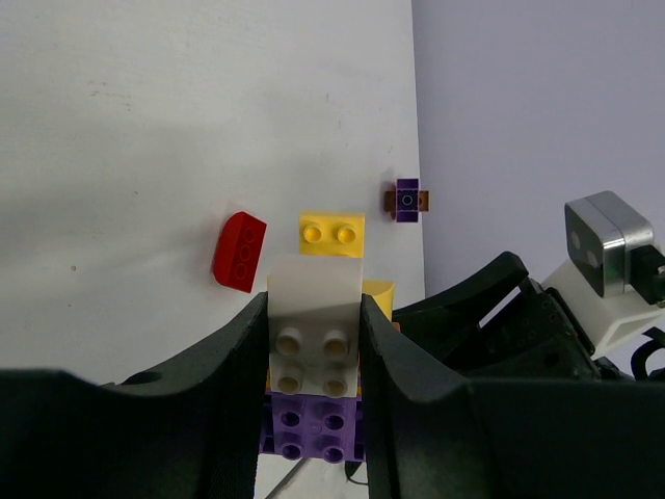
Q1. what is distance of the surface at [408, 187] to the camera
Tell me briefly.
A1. Close to 56.3 centimeters.

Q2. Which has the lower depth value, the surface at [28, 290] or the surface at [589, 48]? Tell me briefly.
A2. The surface at [28, 290], it seems.

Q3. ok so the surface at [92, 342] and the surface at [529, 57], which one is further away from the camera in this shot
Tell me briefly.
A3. Probably the surface at [529, 57].

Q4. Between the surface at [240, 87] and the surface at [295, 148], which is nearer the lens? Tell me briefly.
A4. The surface at [240, 87] is nearer the lens.

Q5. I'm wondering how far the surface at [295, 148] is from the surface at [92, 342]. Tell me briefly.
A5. Best guess: 26.0 centimeters.

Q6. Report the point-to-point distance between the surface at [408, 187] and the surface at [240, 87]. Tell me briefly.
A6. approx 28.7 centimeters

